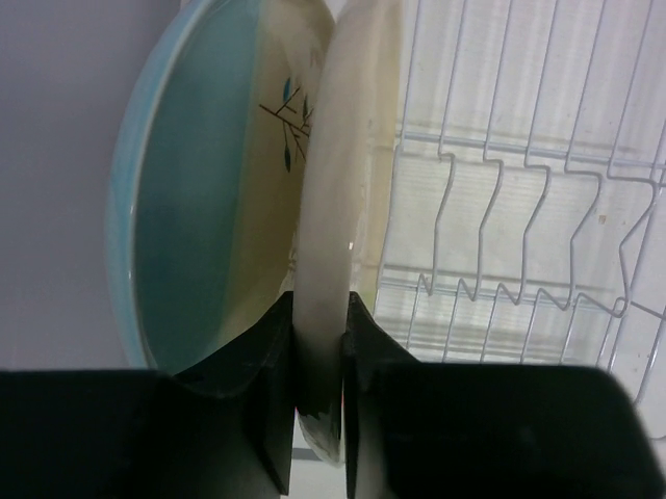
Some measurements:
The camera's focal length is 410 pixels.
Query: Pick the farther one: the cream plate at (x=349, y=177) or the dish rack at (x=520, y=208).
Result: the dish rack
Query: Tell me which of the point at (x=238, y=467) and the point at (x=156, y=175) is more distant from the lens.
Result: The point at (x=156, y=175) is further away.
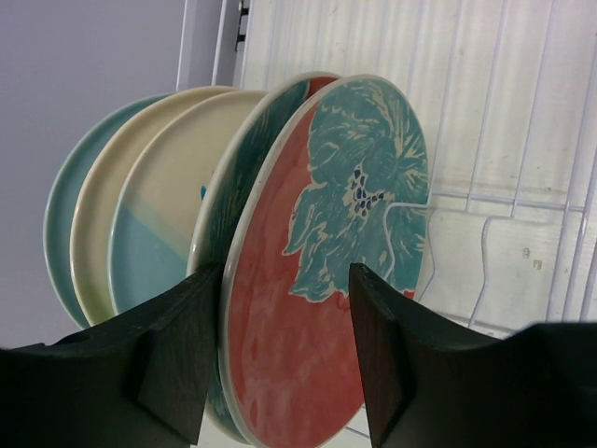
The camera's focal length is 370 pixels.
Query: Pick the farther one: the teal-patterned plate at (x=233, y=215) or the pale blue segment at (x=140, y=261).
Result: the pale blue segment
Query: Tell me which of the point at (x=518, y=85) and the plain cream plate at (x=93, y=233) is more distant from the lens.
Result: The point at (x=518, y=85) is further away.
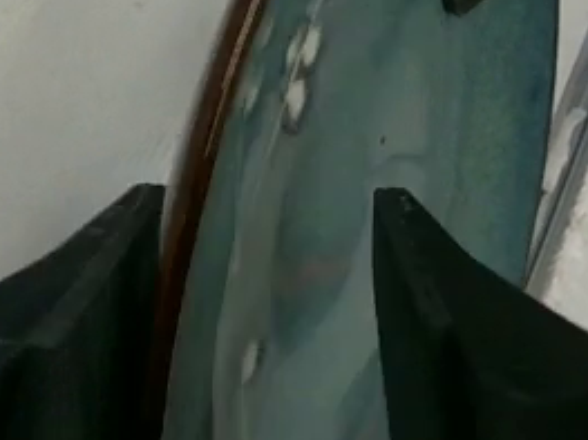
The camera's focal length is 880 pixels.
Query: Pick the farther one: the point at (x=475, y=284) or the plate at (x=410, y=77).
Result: the plate at (x=410, y=77)
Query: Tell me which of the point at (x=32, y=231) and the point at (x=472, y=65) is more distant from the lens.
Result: The point at (x=32, y=231) is further away.
